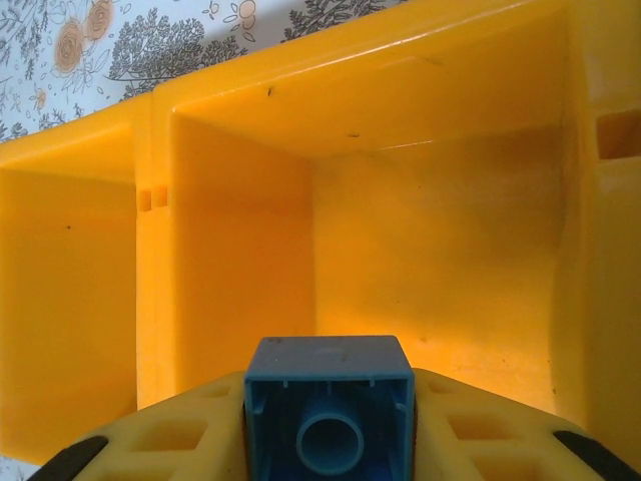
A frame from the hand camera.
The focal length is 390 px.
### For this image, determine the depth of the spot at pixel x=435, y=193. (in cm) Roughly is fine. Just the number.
15

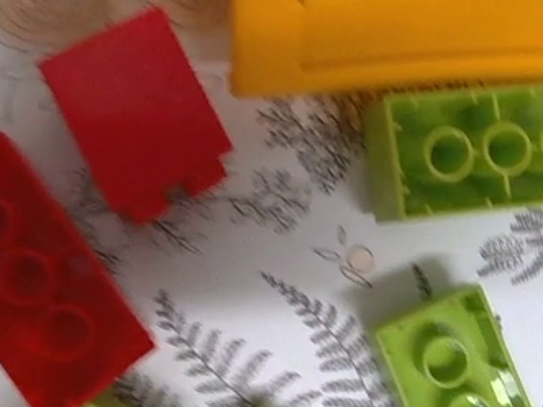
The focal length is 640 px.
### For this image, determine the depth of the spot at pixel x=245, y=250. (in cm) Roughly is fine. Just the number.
18

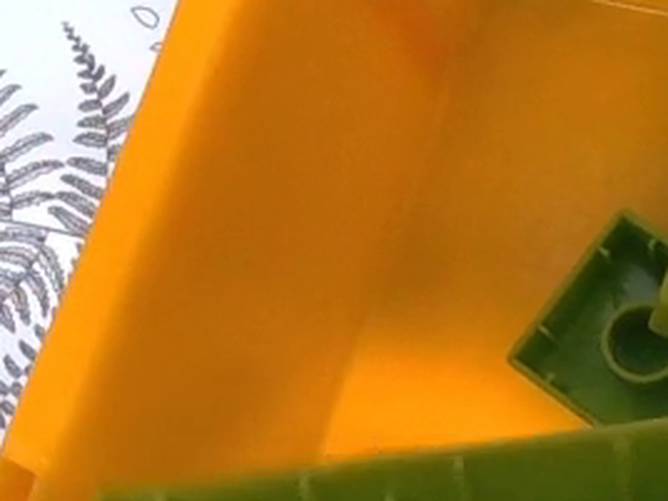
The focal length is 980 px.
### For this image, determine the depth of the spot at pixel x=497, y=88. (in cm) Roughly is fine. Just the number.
19

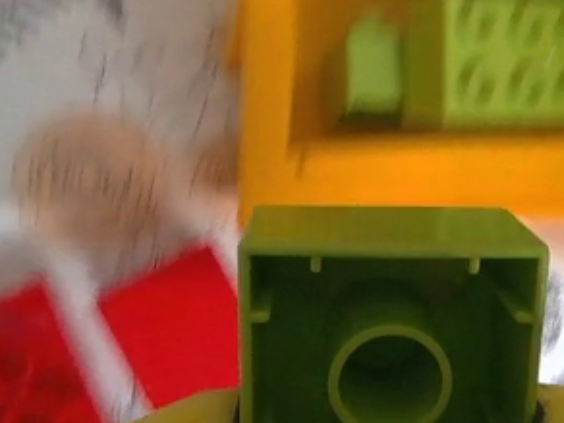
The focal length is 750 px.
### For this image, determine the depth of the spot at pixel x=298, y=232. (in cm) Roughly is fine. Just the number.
8

